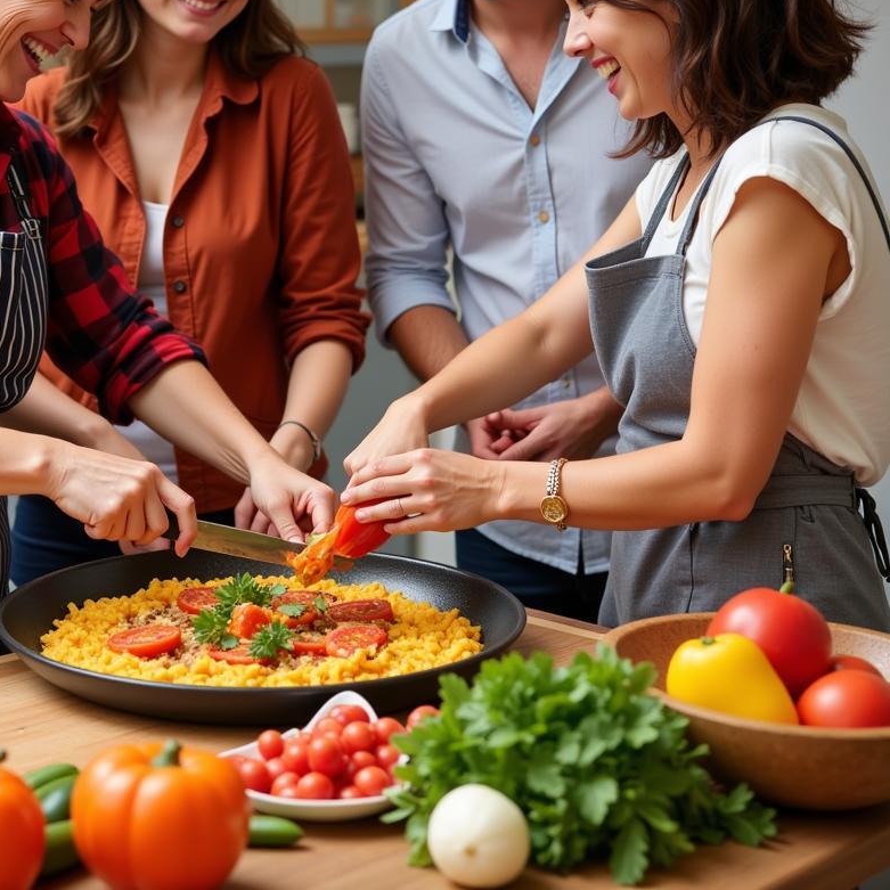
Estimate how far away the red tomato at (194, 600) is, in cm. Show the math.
Endpoints: (175, 600), (218, 600)
Real span ≈ 4.6 cm
Span in the image = 218 − 175 = 43 px
Focal length ≈ 1600 px
Distance from the camera = focal length × real span ÷ span in the image = 1600 × 4.6 ÷ 43 = 171.2 cm
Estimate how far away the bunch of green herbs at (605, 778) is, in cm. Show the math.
Endpoints: (398, 775), (774, 812)
Real span ≈ 28.0 cm
Span in the image = √((774 − 398)² + (812 − 775)²) = 378 px
Distance from the camera = focal length × real span ÷ span in the image = 1600 × 28.0 ÷ 378 = 118.5 cm
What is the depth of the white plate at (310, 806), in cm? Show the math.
Endpoints: (248, 789), (377, 723)
Real span ≈ 11.5 cm
Span in the image = √((377 − 248)² + (789 − 723)²) = 145 px
Distance from the camera = focal length × real span ÷ span in the image = 1600 × 11.5 ÷ 145 = 126.9 cm
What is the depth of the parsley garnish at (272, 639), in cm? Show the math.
Endpoints: (251, 655), (290, 630)
Real span ≈ 4.5 cm
Span in the image = √((290 − 251)² + (655 − 630)²) = 46 px
Distance from the camera = focal length × real span ÷ span in the image = 1600 × 4.5 ÷ 46 = 156.5 cm
